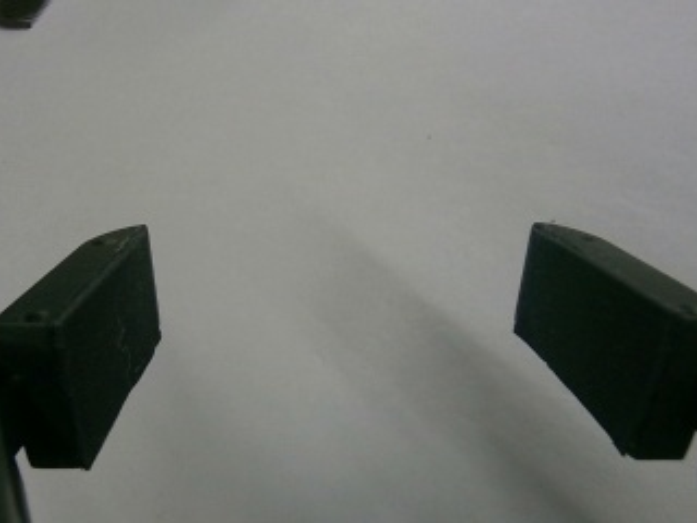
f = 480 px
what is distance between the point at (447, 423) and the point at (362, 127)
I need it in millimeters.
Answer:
111 mm
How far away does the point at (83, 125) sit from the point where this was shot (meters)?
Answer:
0.223 m
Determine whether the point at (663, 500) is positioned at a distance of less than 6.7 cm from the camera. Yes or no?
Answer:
no
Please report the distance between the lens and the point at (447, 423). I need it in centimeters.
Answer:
13.0 cm
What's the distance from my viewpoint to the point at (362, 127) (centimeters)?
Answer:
18.4 cm
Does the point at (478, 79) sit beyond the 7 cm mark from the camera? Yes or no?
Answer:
yes
